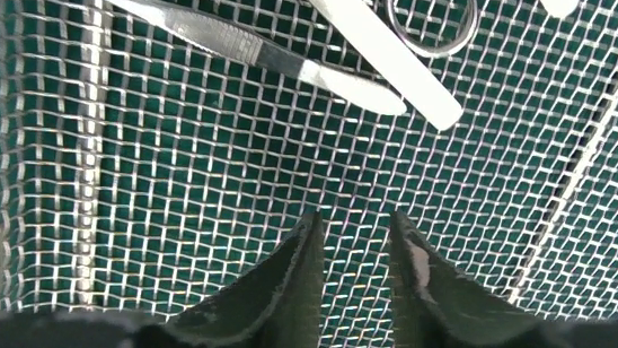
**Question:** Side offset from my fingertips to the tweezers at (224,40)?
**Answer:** 0.034 m to the left

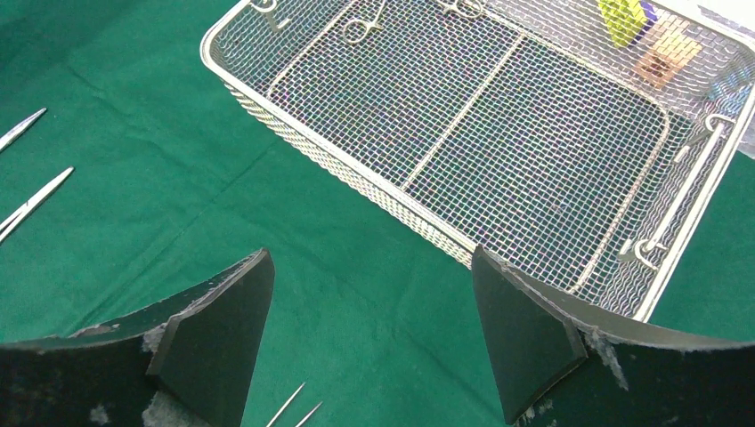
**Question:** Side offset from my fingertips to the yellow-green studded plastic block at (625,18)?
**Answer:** 0.211 m to the right

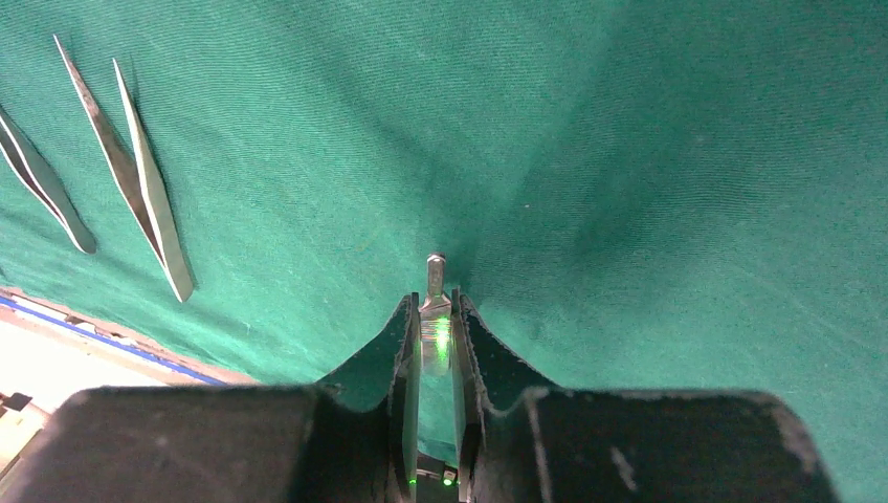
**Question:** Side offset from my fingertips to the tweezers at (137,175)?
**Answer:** 0.109 m to the left

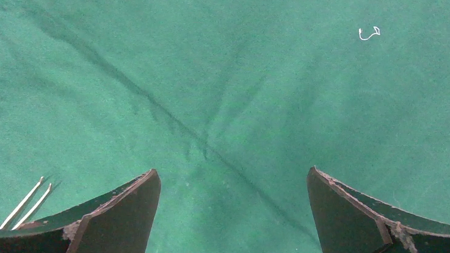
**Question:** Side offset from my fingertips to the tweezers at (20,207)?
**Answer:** 0.164 m to the left

